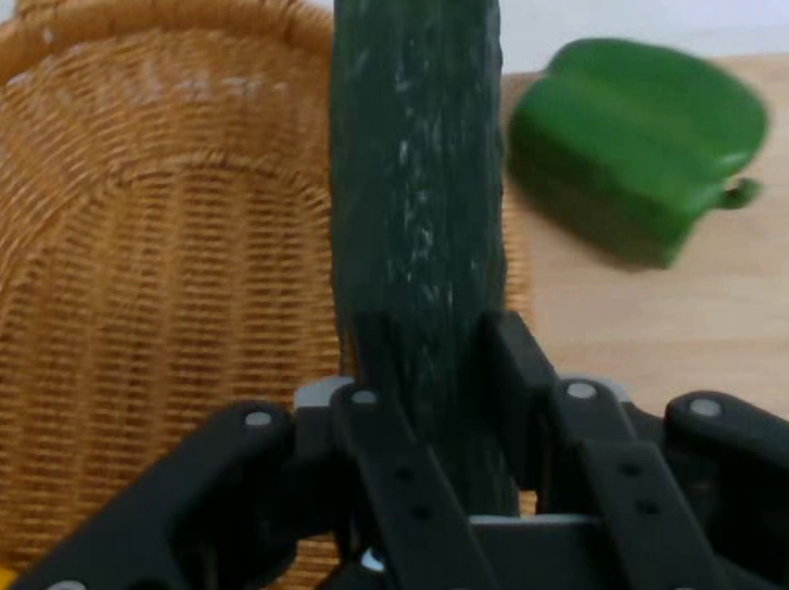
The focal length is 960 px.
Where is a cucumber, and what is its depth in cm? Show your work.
Pixel: (416, 145)
Endpoints: (333, 200), (500, 194)
Size in the image = sqrt((500 - 333)^2 + (200 - 194)^2) = 167 px
True size ≈ 3.4 cm
Distance = focal length * true size / size in the image = 960 * 3.4 / 167 = 19.5 cm
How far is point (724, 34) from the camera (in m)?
0.409
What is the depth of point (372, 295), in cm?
18.9
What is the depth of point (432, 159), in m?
0.188
